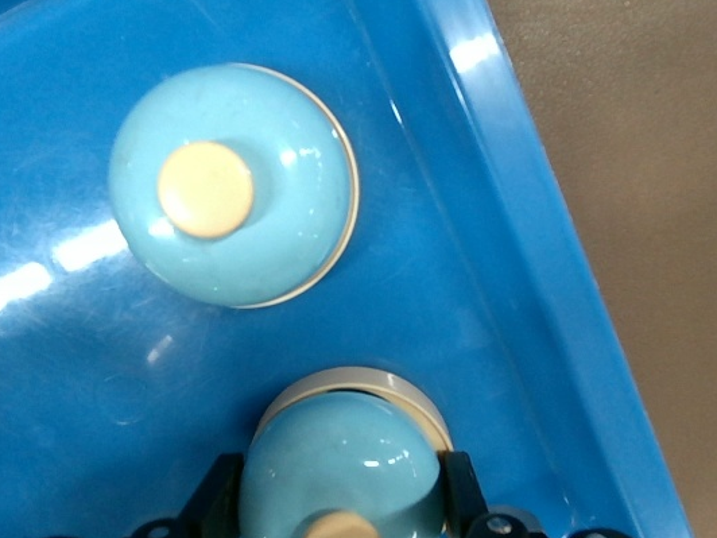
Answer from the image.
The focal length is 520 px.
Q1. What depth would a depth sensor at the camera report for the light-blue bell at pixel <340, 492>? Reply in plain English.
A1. Its depth is about 12.4 centimetres.

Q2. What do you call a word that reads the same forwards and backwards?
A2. A palindrome

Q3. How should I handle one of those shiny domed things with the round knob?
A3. Gently, without dropping or knocking it

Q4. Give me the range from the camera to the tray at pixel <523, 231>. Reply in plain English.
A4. The depth is 12.3 centimetres.

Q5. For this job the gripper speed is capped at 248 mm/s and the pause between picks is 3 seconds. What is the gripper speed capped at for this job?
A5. 248 mm/s

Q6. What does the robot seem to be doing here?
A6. It seems to be gripping one of the light-blue domed objects in the blue tray.

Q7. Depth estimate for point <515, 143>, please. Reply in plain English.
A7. 12.0 centimetres, roughly.

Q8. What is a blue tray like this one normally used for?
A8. Holding or carrying items

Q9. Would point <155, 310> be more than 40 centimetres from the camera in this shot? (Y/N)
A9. N.

